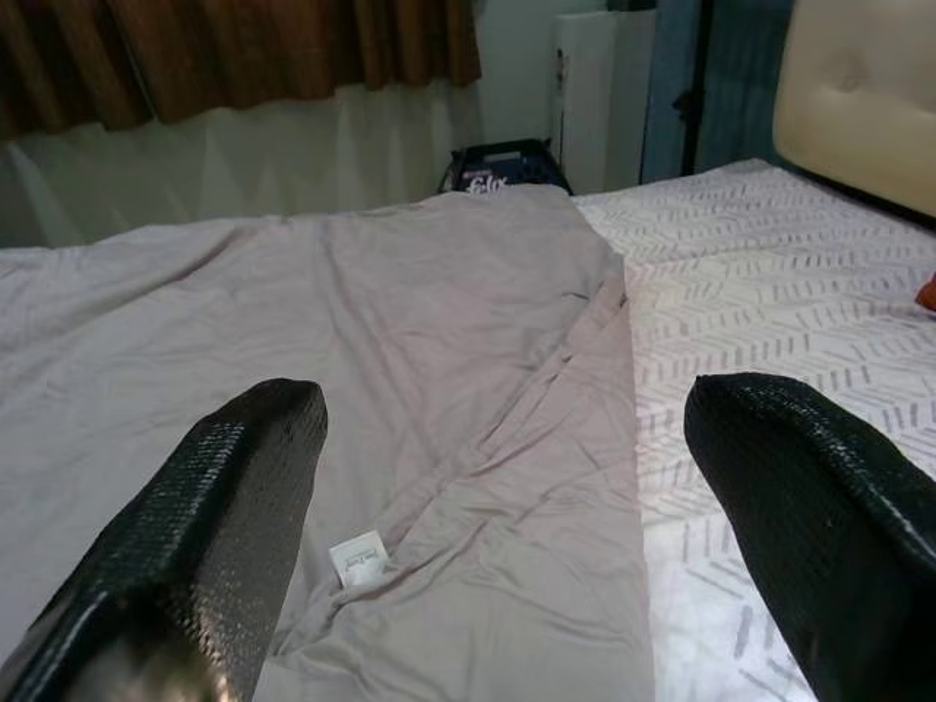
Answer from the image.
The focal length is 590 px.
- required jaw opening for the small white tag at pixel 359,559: 0.036 m.
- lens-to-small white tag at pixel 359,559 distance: 0.404 m.
